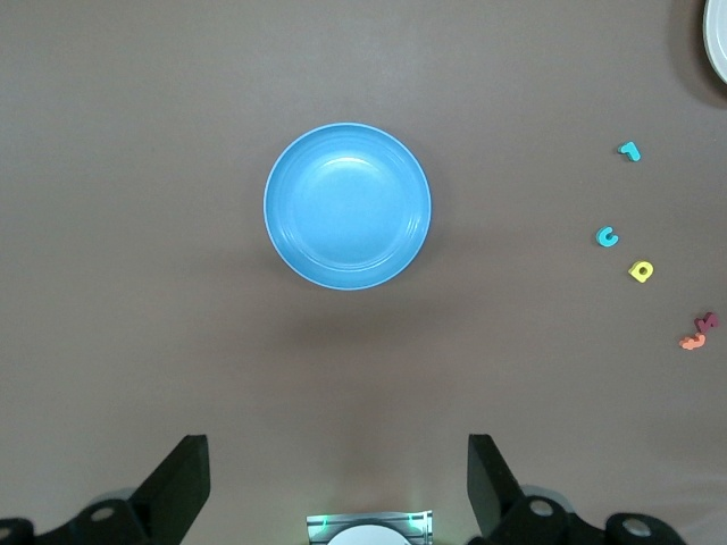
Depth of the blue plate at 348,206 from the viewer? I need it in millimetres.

About 536 millimetres.

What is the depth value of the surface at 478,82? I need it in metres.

About 0.505 metres.

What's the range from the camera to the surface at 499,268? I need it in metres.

About 0.569 metres.

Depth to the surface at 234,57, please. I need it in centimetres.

About 49.3 centimetres.

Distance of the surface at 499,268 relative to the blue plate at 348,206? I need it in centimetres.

About 21.1 centimetres.

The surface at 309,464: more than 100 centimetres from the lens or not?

No.

